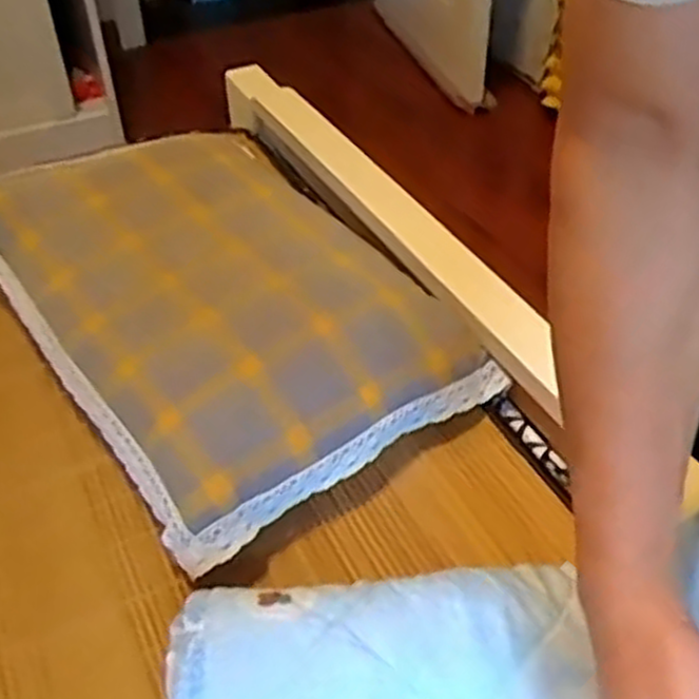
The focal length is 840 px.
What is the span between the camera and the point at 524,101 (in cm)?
212.5

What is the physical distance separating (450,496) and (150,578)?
0.862 feet

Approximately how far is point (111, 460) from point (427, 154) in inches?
57.37

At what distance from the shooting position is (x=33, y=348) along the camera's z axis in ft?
2.953

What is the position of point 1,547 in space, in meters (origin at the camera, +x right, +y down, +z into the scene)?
(-0.264, 0.151, 0.643)

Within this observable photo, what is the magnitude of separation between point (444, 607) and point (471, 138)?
1.728m

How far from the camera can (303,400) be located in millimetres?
683

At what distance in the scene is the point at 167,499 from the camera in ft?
2.140

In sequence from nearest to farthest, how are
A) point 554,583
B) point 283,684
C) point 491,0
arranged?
point 283,684
point 554,583
point 491,0

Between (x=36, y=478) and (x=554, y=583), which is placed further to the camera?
(x=36, y=478)

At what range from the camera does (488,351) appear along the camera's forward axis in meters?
0.769

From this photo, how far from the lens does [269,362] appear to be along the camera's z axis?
70.7 cm

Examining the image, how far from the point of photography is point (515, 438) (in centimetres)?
75.1

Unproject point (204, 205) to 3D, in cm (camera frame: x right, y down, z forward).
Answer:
(-14.7, -14.6, 87.0)

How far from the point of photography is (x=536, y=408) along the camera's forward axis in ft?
2.479

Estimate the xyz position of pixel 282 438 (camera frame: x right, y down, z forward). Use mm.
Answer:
(-53, 70, 661)

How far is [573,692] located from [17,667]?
15.16 inches

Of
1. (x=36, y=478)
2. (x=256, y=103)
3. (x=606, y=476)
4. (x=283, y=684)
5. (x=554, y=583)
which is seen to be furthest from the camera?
(x=256, y=103)

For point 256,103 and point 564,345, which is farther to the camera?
point 256,103

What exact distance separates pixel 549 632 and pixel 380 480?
0.232 m

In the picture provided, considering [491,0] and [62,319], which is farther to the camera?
[491,0]

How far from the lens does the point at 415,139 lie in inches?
81.01

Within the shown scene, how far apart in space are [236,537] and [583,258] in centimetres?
35.5
